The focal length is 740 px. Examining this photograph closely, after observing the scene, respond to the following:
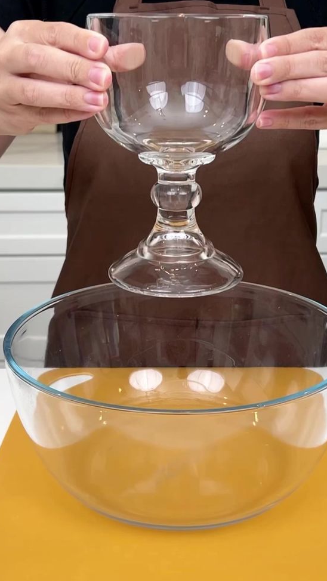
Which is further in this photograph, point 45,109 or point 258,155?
point 258,155

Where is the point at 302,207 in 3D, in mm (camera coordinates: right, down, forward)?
(196, -117, 1033)

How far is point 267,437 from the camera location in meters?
0.53

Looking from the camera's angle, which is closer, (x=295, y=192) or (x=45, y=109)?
(x=45, y=109)

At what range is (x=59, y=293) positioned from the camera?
998mm

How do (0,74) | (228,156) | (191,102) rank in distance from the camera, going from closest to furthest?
(191,102), (0,74), (228,156)

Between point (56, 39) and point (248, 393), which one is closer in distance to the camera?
point (56, 39)

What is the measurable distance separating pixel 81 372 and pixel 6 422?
0.08 m

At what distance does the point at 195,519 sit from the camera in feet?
1.65

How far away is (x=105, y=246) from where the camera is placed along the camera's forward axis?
1.01m

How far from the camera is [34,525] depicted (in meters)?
0.53

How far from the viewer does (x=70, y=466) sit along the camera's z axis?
1.74 ft

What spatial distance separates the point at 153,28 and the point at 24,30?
17cm

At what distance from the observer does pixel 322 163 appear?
165cm

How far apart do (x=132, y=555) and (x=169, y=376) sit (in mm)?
228

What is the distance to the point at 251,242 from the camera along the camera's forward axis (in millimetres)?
1014

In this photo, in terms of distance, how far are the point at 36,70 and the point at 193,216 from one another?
0.16 m

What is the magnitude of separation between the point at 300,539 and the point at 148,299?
0.30 metres

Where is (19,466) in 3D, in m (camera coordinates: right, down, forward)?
(-0.12, 0.14, 0.60)

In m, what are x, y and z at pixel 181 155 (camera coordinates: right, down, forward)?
(0.01, -0.09, 0.49)

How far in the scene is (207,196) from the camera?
39.3 inches

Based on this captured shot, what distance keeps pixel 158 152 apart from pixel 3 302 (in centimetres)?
138

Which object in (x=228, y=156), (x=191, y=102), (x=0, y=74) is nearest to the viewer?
(x=191, y=102)
